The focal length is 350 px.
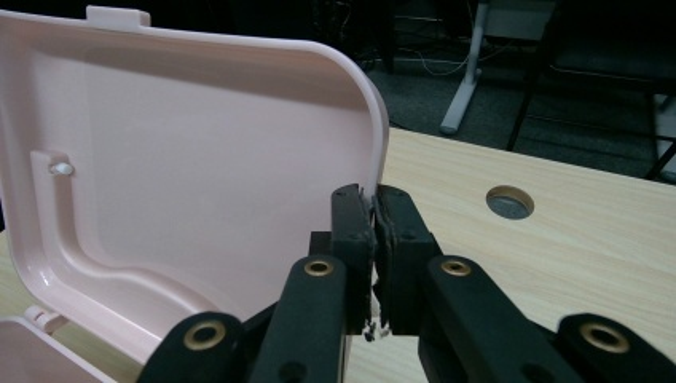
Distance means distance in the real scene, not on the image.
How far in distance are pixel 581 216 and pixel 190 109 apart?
1.260 ft

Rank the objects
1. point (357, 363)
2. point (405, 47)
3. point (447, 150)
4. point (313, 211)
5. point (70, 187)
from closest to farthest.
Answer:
point (313, 211) < point (70, 187) < point (357, 363) < point (447, 150) < point (405, 47)

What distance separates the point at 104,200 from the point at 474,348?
0.23m

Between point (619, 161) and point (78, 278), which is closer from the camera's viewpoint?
point (78, 278)

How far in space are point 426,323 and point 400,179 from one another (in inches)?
13.90

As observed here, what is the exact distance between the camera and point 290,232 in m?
0.16

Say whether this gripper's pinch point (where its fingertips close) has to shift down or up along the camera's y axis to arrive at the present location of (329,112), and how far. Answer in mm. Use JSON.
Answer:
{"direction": "up", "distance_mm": 36}

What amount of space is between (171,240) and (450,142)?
0.37 metres

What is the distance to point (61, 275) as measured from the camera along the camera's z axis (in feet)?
0.72

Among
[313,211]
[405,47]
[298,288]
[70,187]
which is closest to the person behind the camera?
[298,288]

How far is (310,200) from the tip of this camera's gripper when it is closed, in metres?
0.04

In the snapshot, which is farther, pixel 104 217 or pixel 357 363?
pixel 357 363

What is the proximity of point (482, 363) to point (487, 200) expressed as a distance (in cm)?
37.6

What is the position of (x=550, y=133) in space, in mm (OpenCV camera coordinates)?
(866, -234, 1397)

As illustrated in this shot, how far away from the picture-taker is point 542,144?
1.36 meters

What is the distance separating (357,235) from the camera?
79 millimetres

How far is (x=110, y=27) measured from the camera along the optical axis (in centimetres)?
15.2

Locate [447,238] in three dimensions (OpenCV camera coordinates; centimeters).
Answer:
(11.3, 4.9, 35.7)

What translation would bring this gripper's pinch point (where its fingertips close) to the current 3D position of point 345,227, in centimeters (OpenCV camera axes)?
(-0.7, 0.2, -3.0)

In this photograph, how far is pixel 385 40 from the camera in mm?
1574

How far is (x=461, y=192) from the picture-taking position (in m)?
0.40

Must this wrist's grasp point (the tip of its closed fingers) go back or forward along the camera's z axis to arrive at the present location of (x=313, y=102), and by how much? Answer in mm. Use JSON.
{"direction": "forward", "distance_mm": 22}

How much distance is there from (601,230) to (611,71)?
837 millimetres

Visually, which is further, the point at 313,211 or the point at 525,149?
the point at 525,149

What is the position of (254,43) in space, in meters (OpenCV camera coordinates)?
(-0.027, -0.048, 0.113)

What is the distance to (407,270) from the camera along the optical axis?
7.7cm

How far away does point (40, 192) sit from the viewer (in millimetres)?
203
